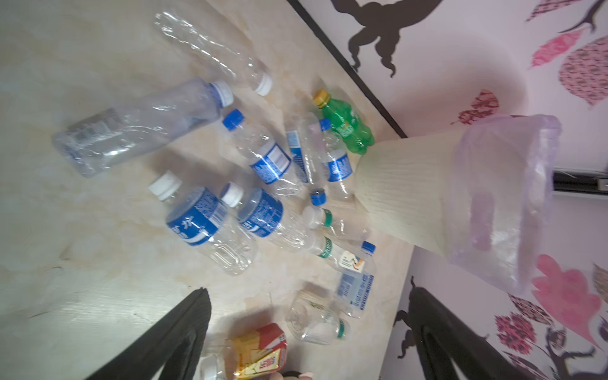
1. If the gripper were lined up over the green plastic bottle located at x=349, y=127 but meant to reach the white cap located at x=167, y=184, which way should it shift in the image, right or left?
Options: left | right
left
2. Suppose a person claims the green plastic bottle located at x=349, y=127 is farther from the lens than the white cap located at x=167, y=184. Is that person wrong or right?
Options: wrong | right
right
3. Is it untrue that the white cap located at x=167, y=184 is not right of the green plastic bottle located at x=349, y=127?
Options: yes | no
no
